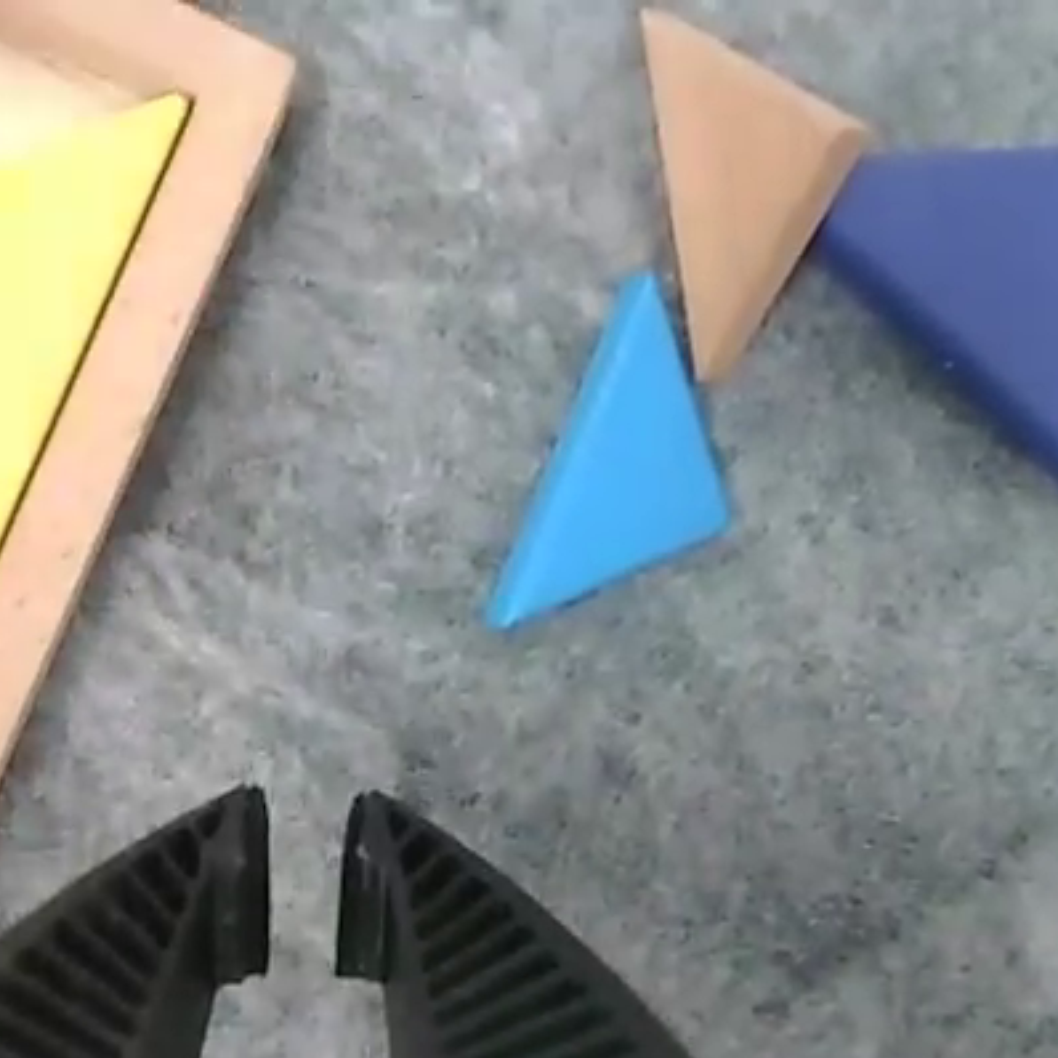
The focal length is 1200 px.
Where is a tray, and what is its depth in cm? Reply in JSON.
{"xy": [57, 540], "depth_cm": 14.6}
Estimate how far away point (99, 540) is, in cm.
15.1
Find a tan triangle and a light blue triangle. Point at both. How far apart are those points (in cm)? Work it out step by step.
Tan triangle: pixel (740, 174), depth: about 15.1 cm
Light blue triangle: pixel (620, 466), depth: about 15.2 cm
Offset across the image: about 3.9 cm
Depth offset = 15.2 - 15.1 = 0.1 cm
Straight-line distance = sqrt(offset across the image^2 + depth offset^2) = sqrt(3.9^2 + 0.1^2) = 3.9 cm
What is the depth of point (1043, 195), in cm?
15.7
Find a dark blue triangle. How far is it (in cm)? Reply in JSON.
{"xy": [1006, 280], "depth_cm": 15.8}
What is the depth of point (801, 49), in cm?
16.2
